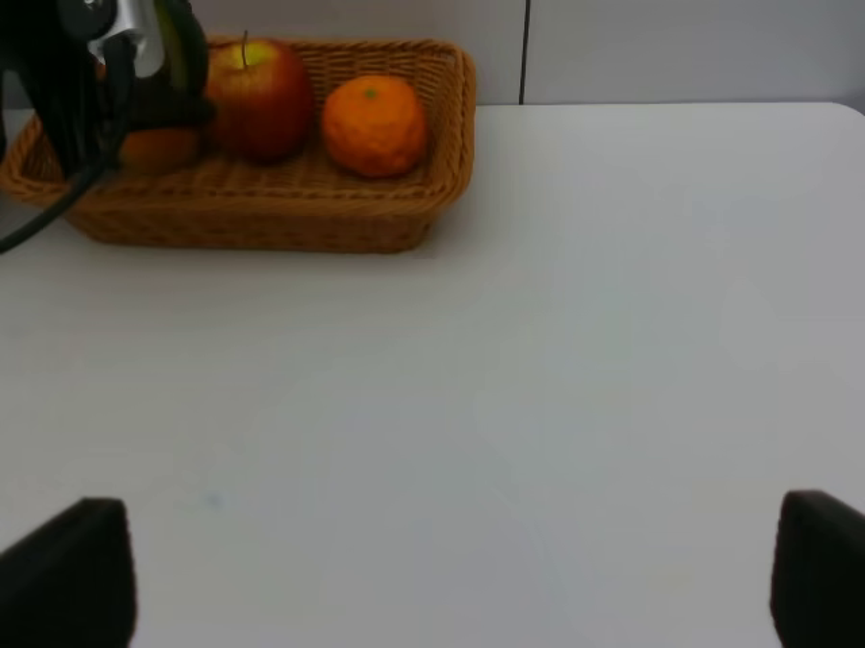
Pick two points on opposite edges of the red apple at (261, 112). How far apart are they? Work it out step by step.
Actual size ~ 8.3 cm
Opposite edges: (253, 41), (268, 162)
Apparent size = sqrt((268 - 253)**2 + (162 - 41)**2) = 122 px
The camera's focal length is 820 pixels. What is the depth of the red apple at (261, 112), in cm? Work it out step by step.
Distance from the camera = focal length * actual size / apparent size = 820 * 8.3 / 122 = 55.8 cm
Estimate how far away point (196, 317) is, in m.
0.52
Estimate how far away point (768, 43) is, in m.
0.65
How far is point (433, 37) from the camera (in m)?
0.65
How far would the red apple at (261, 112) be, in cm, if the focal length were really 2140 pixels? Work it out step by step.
Distance from the camera = focal length * actual size / apparent size = 2140 * 8.3 / 122 = 145.6 cm
